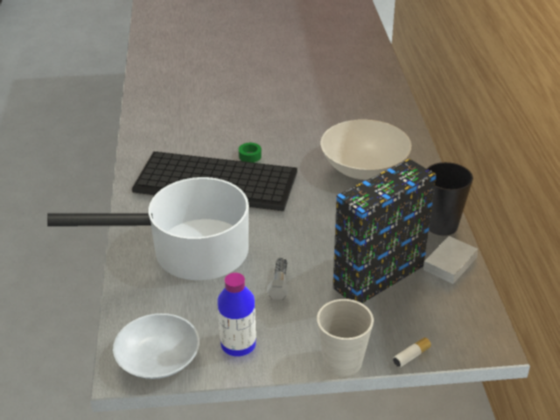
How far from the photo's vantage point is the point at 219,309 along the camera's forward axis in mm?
1256

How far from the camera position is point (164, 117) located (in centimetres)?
184.8

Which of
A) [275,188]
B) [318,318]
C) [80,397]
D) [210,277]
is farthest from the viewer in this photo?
[80,397]

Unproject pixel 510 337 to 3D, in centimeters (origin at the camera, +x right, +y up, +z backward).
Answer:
(36.3, -20.0, -132.4)

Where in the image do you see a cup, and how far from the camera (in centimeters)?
(449, 199), 145.7 centimeters

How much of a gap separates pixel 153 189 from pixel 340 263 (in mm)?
444

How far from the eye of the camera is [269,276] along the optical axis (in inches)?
56.68

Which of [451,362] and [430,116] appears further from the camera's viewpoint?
[430,116]

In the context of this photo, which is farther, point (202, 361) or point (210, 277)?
point (210, 277)

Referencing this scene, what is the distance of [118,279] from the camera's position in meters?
1.438

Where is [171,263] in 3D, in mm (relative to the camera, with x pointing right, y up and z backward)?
(-183, -91, -1428)

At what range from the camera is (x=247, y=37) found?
7.057ft

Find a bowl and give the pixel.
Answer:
(156, 346)

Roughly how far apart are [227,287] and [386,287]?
12.26 inches

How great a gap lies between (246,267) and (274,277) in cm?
7.3

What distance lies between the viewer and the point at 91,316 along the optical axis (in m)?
2.268

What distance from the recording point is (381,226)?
130.9cm

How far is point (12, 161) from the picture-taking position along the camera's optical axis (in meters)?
2.849

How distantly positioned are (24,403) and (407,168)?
3.934 ft
